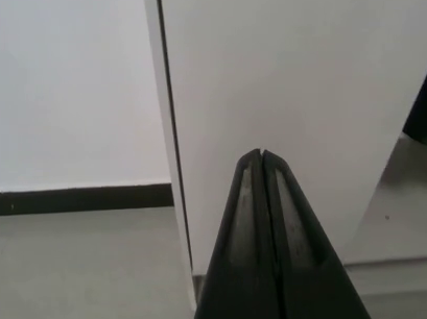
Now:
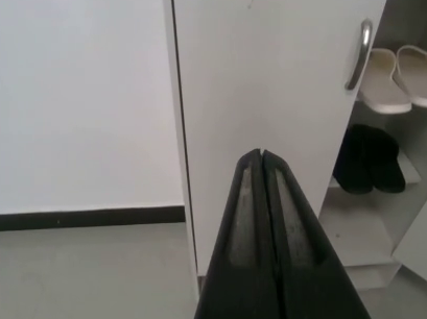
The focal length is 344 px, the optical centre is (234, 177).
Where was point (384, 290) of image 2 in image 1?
out of view
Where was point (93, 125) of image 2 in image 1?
[37, 59]
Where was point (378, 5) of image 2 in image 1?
out of view
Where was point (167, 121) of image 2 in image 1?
[144, 51]
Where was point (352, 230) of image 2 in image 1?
[406, 212]
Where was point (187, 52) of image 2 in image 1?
out of view
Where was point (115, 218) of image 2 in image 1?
[83, 200]
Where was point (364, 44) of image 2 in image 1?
out of view
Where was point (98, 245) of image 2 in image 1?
[60, 236]
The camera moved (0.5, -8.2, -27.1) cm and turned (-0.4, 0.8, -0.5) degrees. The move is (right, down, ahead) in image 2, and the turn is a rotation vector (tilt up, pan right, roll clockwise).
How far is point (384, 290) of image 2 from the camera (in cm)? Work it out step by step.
Match in image 1: out of view, so can't triangulate
Estimated depth ≈ 102.7 cm
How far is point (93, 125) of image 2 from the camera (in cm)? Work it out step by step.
Match in image 1: (37, 59)
Lens distortion: small
Corrected for the turn = (37, 59) rotated by (0.4, -0.8, 0.5) degrees = (31, 54)
Parallax in y = 54 - 125 = -71 px
Pixels from centre = 54 - 177 = -123 px
Depth = (focal length · move down - pixels from centre · move ahead) / parallax = (344 · (-8.2) - (-123) · (-27.1)) / (-71) = (-2820.8 - 3333.3) / (-71) = -6154.1 / (-71) = 86.7 cm
